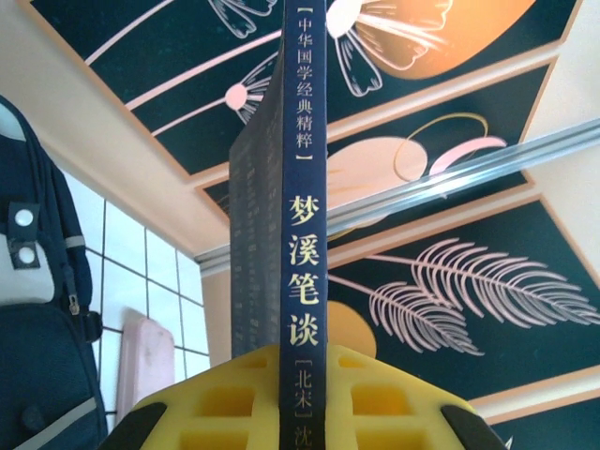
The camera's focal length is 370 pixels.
Query: Which one is closer up, pixel (433,22) or pixel (434,352)?
Result: pixel (433,22)
Query: Which one is closer up, pixel (511,202) or pixel (346,406)?
Result: pixel (346,406)
Query: Which one is closer up, pixel (30,390) or pixel (210,189)?
Result: pixel (30,390)
